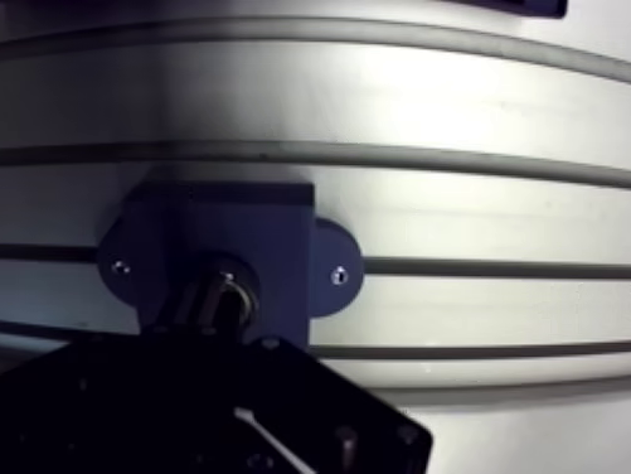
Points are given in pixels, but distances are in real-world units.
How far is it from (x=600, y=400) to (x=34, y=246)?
328 millimetres

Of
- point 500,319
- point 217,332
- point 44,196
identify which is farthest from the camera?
point 500,319

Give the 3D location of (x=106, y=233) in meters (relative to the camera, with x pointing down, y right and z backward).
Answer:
(-0.002, -0.093, -0.202)

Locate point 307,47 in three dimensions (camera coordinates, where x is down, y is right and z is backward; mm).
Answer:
(-72, -2, -173)

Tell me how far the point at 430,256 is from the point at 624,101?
11.7 cm

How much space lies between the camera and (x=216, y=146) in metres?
0.193

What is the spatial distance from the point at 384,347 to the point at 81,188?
0.545ft

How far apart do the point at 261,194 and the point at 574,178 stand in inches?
5.56

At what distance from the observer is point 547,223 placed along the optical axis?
20.4cm

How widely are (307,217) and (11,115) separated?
14.1cm

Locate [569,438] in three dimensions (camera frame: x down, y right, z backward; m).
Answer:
(0.125, 0.162, -0.254)

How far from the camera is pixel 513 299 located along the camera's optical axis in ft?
0.728

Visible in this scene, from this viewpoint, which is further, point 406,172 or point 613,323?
point 613,323

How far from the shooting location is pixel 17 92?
176mm

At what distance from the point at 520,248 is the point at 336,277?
3.43 inches

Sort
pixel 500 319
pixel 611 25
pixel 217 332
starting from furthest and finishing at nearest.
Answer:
pixel 500 319 → pixel 611 25 → pixel 217 332

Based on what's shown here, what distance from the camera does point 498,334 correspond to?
0.757 feet

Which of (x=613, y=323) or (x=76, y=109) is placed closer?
(x=76, y=109)

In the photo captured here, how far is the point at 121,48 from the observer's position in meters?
0.171

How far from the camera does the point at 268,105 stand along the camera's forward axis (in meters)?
0.183

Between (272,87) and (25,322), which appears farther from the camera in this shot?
(25,322)

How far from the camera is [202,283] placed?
168 mm

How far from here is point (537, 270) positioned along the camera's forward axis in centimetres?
21.8
